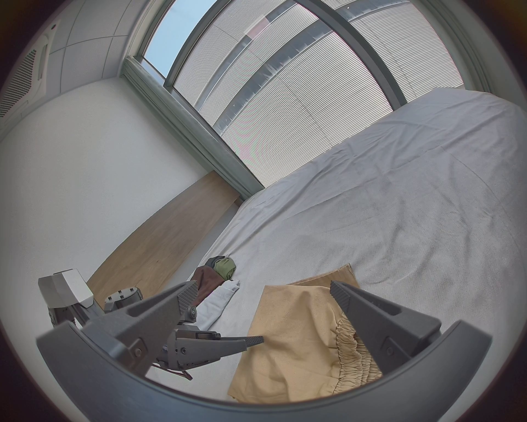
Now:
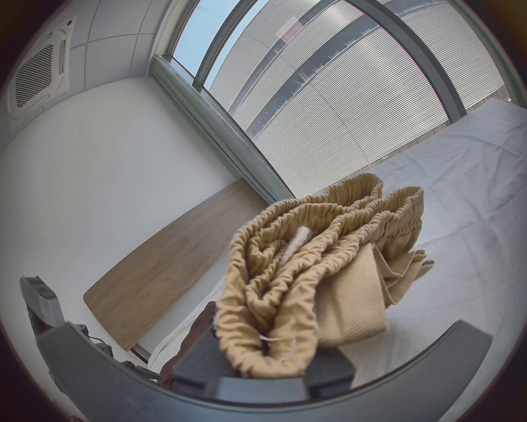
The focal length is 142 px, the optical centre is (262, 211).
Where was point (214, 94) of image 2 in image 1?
[183, 94]
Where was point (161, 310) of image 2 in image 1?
[155, 291]
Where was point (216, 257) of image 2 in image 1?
[197, 239]
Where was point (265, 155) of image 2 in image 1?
[233, 149]
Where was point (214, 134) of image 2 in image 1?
[186, 132]
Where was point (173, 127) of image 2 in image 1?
[147, 127]
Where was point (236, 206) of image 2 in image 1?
[210, 195]
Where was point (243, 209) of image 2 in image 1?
[216, 198]
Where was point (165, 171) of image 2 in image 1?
[144, 168]
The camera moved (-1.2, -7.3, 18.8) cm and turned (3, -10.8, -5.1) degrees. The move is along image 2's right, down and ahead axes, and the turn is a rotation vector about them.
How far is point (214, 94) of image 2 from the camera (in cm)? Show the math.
Match in image 1: (183, 94)
Lens distortion: too large to triangulate
Depth: about 112.4 cm
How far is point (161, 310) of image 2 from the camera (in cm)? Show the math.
Match in image 1: (155, 291)
Lens distortion: too large to triangulate
Depth: about 59.0 cm
